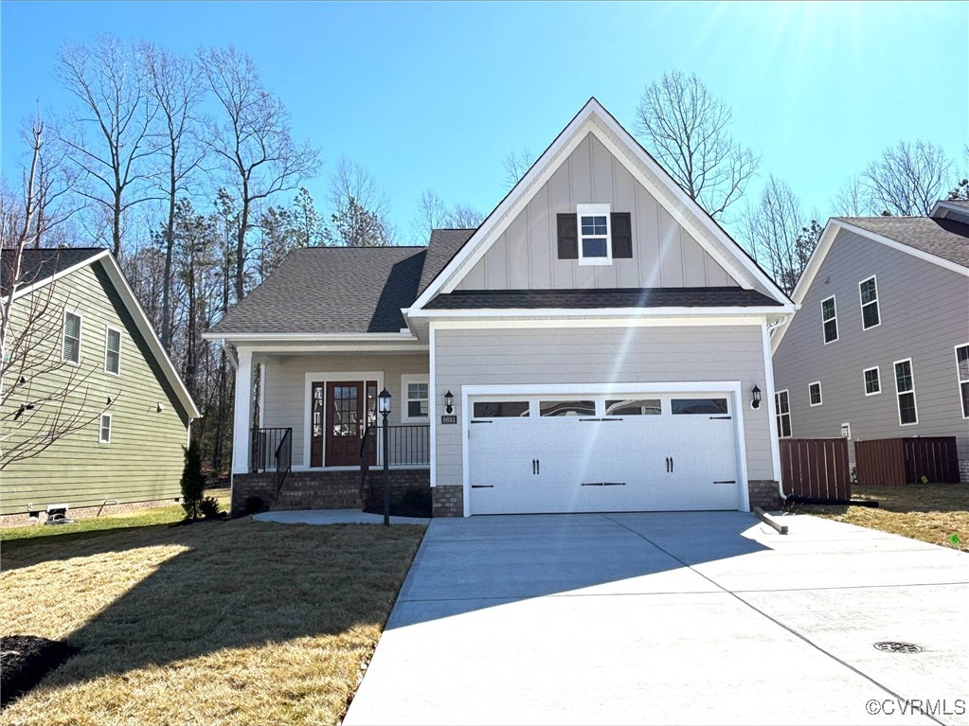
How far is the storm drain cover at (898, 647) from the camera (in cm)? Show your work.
Edges: (873, 646), (923, 649)
Actual span ≈ 30.5 cm
Apparent span = √((923 - 873)² + (649 - 646)²) = 50 px
Focal length ≈ 670 px
Depth = focal length × actual span / apparent span = 670 × 30.5 / 50 = 408.7 cm
